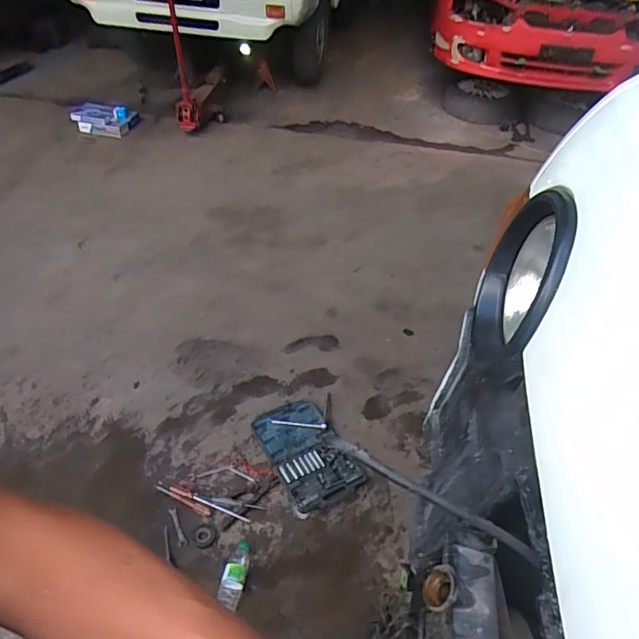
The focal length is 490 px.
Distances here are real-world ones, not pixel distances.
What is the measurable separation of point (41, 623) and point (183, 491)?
1.187 m

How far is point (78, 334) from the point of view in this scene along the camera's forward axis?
1837 millimetres

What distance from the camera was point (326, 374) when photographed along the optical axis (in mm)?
1784

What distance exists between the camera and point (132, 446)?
1520 millimetres

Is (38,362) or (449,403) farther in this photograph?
(38,362)

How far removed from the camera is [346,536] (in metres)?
1.394

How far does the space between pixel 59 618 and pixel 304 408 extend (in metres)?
1.349

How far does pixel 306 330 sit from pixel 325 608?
38.02 inches

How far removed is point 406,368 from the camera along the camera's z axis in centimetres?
183.2

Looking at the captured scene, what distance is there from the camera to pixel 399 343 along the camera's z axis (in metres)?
1.893

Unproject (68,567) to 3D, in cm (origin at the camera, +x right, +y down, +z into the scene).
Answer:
(-16.5, 16.3, 32.0)

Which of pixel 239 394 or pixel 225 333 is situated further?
pixel 225 333

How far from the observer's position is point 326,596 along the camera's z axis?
128.6cm

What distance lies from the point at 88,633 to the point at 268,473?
3.910ft

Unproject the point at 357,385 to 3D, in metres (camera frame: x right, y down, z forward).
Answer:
(0.139, 0.243, 1.792)

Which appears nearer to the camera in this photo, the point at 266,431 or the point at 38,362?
the point at 266,431

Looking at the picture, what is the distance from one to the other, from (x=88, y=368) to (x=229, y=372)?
0.476m

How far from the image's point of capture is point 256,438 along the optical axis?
1.546 metres

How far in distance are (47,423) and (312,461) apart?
0.856m

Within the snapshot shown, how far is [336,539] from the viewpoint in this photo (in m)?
1.388

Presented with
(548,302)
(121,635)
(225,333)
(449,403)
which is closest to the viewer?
(121,635)

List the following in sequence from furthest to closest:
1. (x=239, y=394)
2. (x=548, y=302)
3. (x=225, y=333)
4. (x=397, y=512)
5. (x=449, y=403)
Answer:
(x=225, y=333), (x=239, y=394), (x=397, y=512), (x=449, y=403), (x=548, y=302)

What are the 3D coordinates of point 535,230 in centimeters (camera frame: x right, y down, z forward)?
(27.4, -11.2, 61.7)
